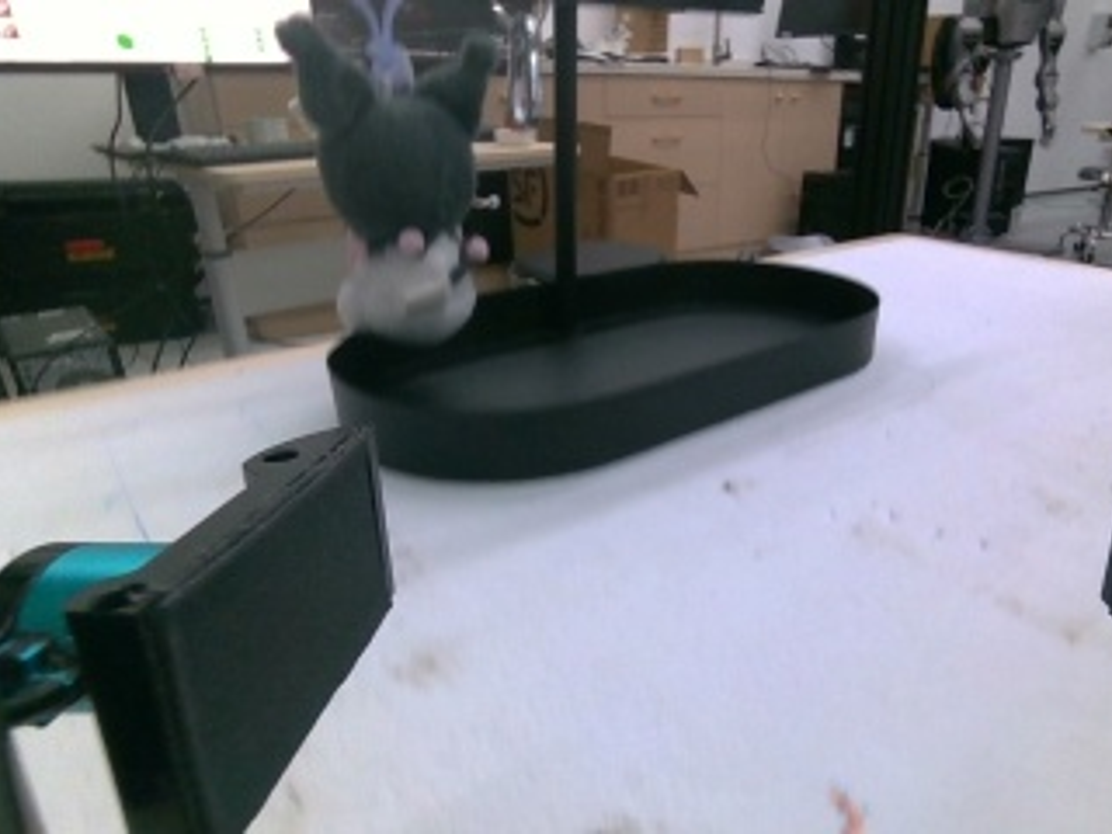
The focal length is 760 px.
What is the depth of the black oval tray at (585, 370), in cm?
35.3
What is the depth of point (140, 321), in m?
2.32
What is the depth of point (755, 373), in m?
0.33
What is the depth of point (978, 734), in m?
0.17
